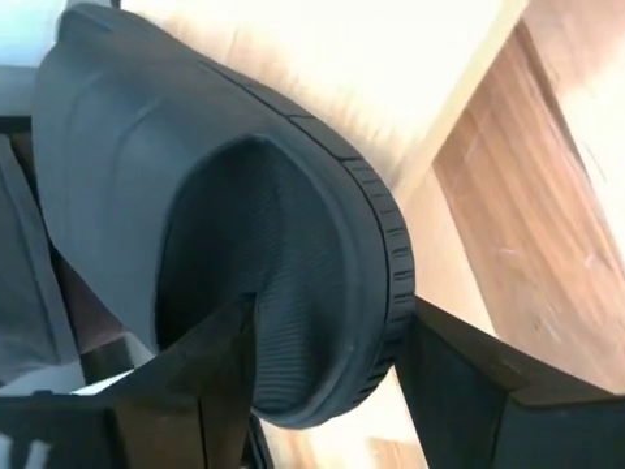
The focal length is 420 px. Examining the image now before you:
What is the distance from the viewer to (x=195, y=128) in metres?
0.10

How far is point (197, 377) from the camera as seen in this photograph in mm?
62

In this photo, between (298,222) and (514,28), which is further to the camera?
(514,28)

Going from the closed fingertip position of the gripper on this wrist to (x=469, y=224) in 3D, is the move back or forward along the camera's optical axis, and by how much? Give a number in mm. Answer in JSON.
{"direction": "forward", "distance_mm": 42}

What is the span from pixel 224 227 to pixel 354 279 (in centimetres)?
4.8

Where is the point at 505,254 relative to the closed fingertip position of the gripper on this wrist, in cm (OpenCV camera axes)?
(6.0, -1.2, 3.5)

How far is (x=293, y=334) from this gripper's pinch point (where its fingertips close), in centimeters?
1.1

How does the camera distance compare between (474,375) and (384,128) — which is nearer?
(474,375)

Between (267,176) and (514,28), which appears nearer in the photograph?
(267,176)

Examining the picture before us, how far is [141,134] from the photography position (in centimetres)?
11.0

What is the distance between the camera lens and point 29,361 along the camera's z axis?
0.59 m

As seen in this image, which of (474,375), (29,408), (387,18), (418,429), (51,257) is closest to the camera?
(29,408)

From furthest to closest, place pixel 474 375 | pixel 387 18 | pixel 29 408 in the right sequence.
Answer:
pixel 387 18, pixel 474 375, pixel 29 408

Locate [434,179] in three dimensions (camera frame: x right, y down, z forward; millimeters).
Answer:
(44, -20, 158)

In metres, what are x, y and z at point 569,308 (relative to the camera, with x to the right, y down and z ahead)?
(0.079, 0.023, 0.134)

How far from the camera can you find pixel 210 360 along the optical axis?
0.07 metres

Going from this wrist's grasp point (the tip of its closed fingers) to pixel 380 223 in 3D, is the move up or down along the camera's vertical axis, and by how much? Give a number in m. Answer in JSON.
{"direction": "up", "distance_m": 0.021}

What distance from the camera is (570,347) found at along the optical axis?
0.444 feet

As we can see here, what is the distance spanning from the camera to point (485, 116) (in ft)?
0.46

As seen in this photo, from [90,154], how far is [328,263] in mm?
87

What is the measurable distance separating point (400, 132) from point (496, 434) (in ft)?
0.25

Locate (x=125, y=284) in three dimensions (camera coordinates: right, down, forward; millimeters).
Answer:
(-58, 16, 128)

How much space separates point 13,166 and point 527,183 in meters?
0.67

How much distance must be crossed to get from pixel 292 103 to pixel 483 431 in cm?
9.3

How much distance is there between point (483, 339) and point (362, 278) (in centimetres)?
2.5

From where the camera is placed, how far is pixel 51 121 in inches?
5.65

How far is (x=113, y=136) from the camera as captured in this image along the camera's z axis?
0.12m
